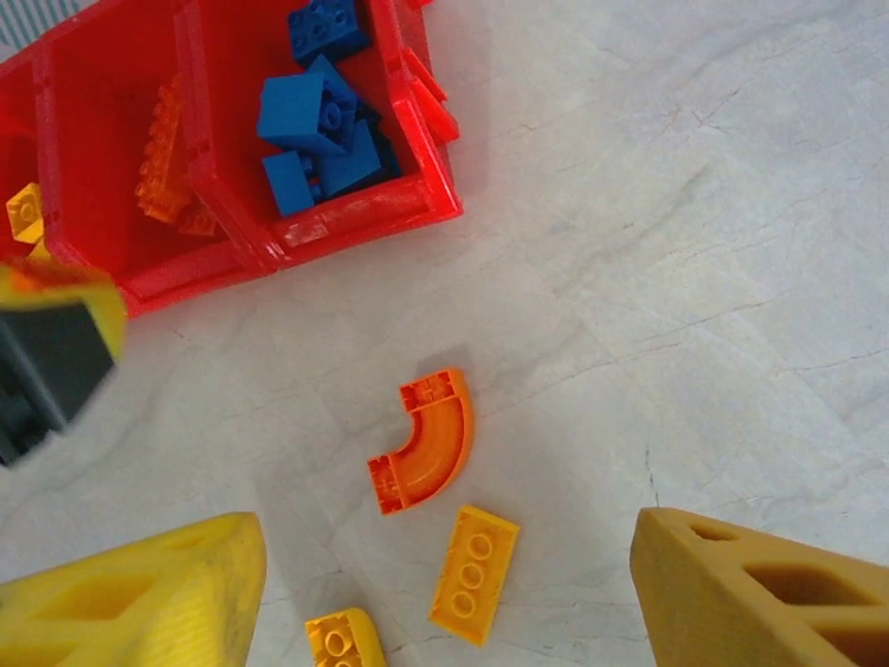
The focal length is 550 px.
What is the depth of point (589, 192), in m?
0.284
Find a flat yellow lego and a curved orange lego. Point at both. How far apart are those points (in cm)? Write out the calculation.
Flat yellow lego: pixel (475, 574), depth ≈ 28.3 cm
Curved orange lego: pixel (424, 442), depth ≈ 29.8 cm
Gap across the image ≈ 7.1 cm
Depth gap = 29.8 - 28.3 = 1.5 cm
Total distance = √(gap across the image² + depth gap²) = √(7.1² + 1.5²) = 7.3 cm
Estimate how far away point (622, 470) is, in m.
0.268
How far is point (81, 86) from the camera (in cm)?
35.5
